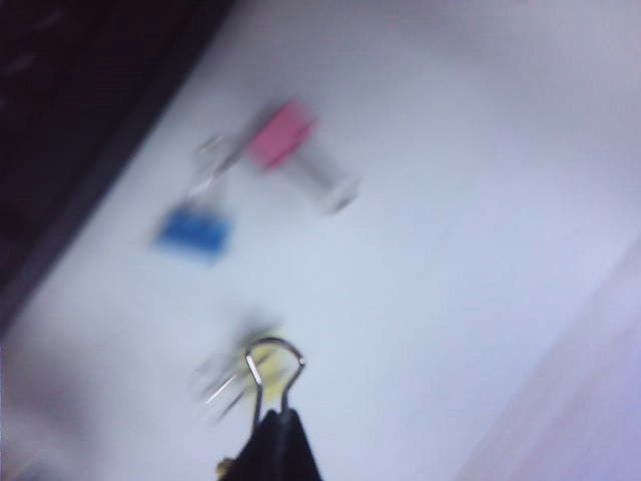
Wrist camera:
Input: What distance is the spot at column 491, row 303 from the camera at?
(1) 296 mm
(2) 196 mm
(3) 447 mm
Output: (2) 196 mm
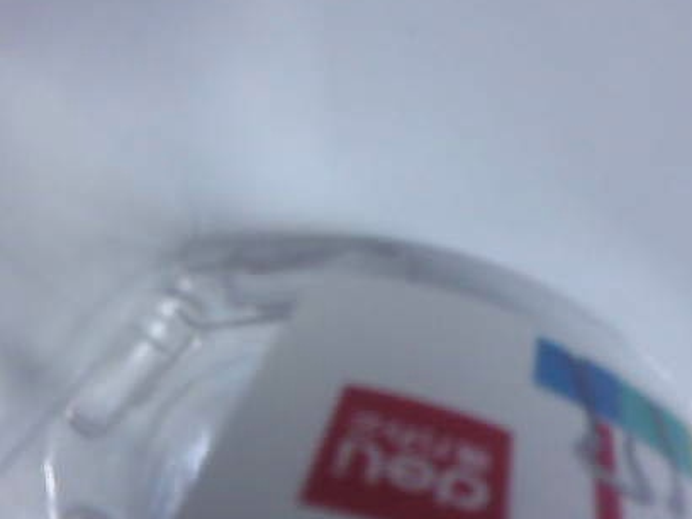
Input: What distance is the spot at column 216, row 202 from the camera at?
(1) 134 mm
(2) 81 mm
Output: (2) 81 mm
